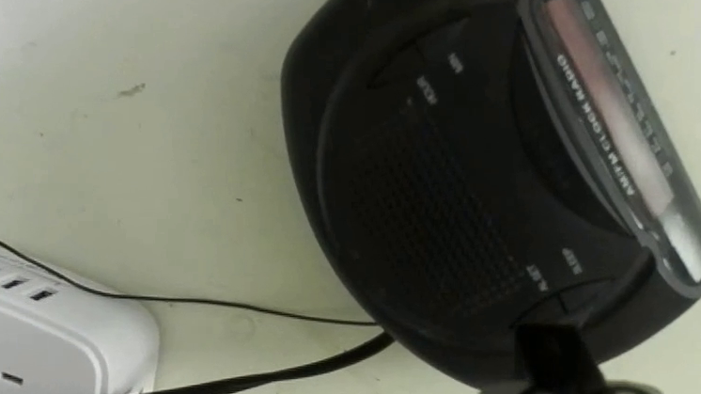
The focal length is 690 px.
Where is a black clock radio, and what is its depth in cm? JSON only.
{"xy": [505, 212], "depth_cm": 18.6}
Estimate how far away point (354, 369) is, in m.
0.257
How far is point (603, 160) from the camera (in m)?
0.188
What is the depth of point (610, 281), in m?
0.194
